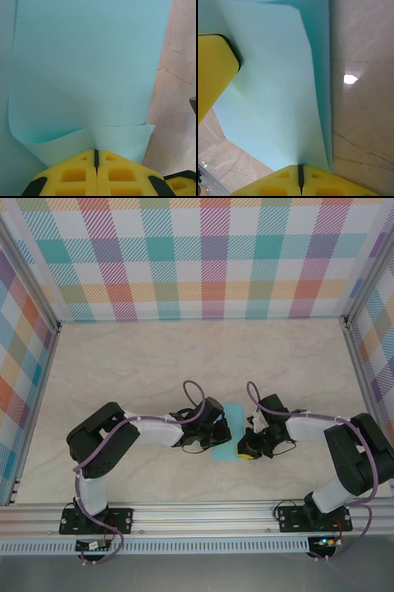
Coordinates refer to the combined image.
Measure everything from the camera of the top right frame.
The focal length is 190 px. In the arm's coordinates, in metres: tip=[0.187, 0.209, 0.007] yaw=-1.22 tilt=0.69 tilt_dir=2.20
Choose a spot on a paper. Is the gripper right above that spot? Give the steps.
Paper: at (277, 83)
Where the gripper would land: (305, 172)
Offset right in the image ≈ -0.011 m
Offset up in the image ≈ 0.048 m
Image right, in the arm's axes = (cos(yaw), sin(yaw)) = (cos(-1.22), sin(-1.22)) = (0.344, -0.939)
Image up, in the arm's axes = (-sin(yaw), cos(yaw)) = (0.939, 0.344)
Move = offset right * image right + offset up * image up = -0.011 * (0.344, -0.939) + 0.048 * (0.939, 0.344) = (0.041, 0.027) m
New position = tip + move = (0.187, 0.209) + (0.041, 0.027) = (0.228, 0.236) m
Distance to move = sqrt(0.041^2 + 0.027^2) = 0.049 m
Lined up (within 0.02 m)? 0.049 >= 0.02, so no
